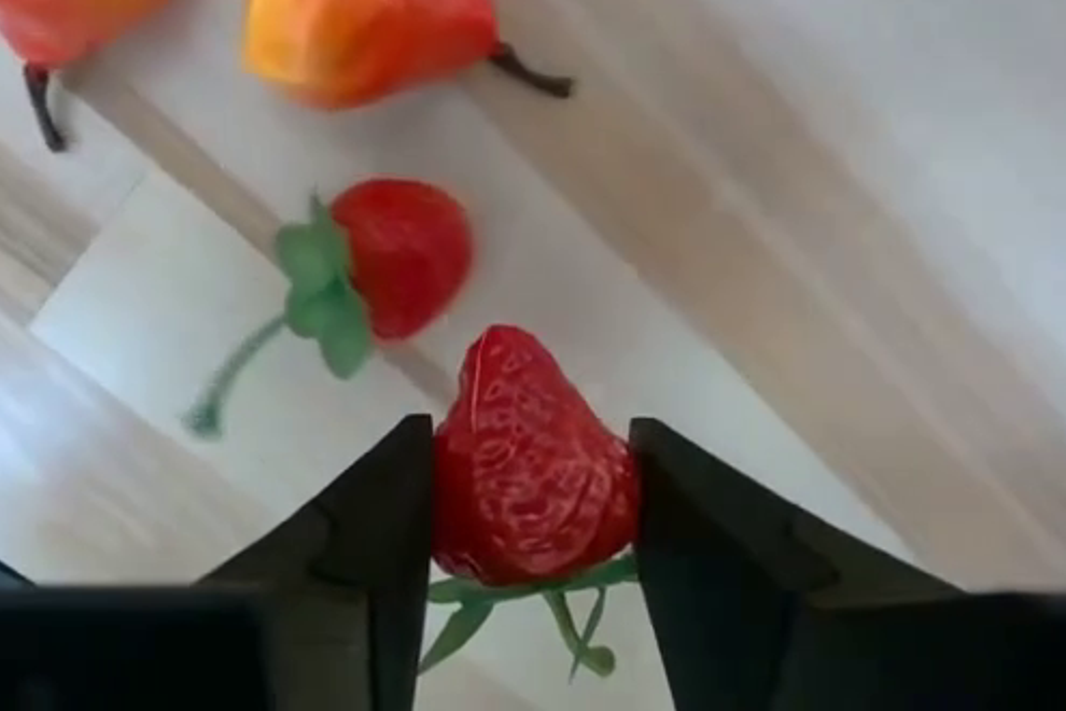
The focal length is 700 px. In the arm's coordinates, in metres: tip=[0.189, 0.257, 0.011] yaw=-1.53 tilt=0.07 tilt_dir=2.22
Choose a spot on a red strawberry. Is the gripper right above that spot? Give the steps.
Red strawberry: pixel (535, 520)
Going straight down, the gripper lands at: (534, 446)
Error right in the picture ≈ -0.001 m
Error up in the picture ≈ 0.003 m
Picture right, in the arm's axes = (cos(yaw), sin(yaw)) = (cos(-1.53), sin(-1.53)) = (0.041, -0.999)
Picture up, in the arm's axes = (-sin(yaw), cos(yaw)) = (0.999, 0.041)
Move = error right × picture right + error up × picture up = -0.001 × (0.041, -0.999) + 0.003 × (0.999, 0.041) = (0.003, 0.001) m
New position = tip + move = (0.189, 0.257) + (0.003, 0.001) = (0.192, 0.258) m
Distance to move = √(0.003² + 0.001²) = 0.003 m
Lined up (within 0.02 m)? 0.003 < 0.02, so yes
